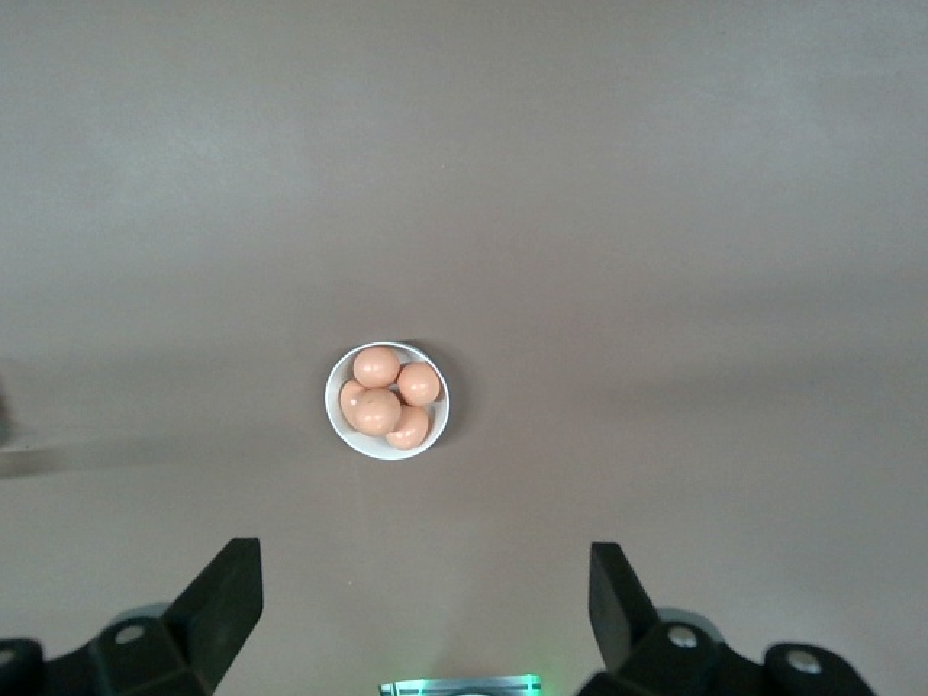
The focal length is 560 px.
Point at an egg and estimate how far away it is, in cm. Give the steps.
Location: (411, 431)
Edge pixels: (398, 449), (421, 407)
Size in pixels = sqrt((421 - 398)**2 + (449 - 407)**2) = 48 px
True size ~ 4.5 cm
Distance = focal length * true size / size in pixels = 560 * 4.5 / 48 = 52.5 cm
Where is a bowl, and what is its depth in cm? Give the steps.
Location: (363, 442)
Edge pixels: (325, 400), (448, 400)
Size in pixels = 448 - 325 = 123 px
True size ~ 11.9 cm
Distance = focal length * true size / size in pixels = 560 * 11.9 / 123 = 54.2 cm
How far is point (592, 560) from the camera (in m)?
0.143
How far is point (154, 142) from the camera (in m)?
0.524
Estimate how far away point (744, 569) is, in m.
0.618
